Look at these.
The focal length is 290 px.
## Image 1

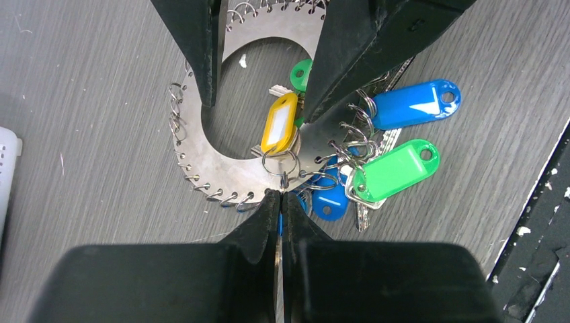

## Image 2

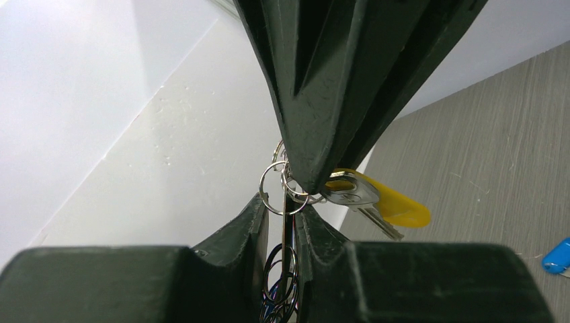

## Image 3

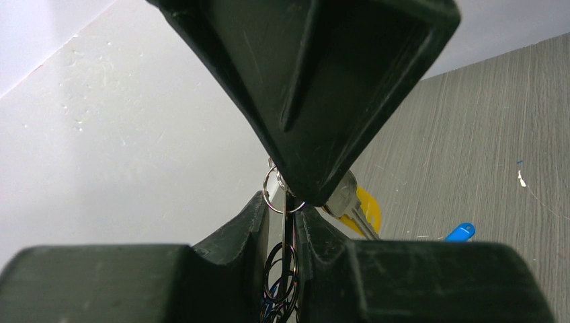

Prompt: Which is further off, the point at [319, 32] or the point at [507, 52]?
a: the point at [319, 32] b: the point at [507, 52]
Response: b

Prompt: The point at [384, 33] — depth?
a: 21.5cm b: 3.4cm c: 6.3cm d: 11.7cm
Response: c

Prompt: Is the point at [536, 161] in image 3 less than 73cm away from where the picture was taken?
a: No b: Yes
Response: b

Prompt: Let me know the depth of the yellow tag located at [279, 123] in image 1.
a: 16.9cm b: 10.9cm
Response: a

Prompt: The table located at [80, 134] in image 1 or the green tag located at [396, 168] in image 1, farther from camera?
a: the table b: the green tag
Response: a

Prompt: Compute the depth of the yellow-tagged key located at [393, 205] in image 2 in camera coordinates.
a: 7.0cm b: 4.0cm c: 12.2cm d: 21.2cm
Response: c

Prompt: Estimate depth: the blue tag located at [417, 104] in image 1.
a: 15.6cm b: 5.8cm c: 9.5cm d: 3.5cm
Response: a

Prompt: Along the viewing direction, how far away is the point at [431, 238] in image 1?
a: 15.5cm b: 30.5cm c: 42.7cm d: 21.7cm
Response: a

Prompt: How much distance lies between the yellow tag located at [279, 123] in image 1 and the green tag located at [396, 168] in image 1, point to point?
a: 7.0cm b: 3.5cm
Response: a

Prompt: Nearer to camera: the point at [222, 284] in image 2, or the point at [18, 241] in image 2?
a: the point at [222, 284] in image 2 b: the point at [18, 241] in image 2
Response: a

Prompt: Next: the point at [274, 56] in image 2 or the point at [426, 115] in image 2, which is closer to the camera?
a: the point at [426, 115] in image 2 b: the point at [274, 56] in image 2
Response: b

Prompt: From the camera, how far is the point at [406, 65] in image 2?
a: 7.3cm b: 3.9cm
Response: a

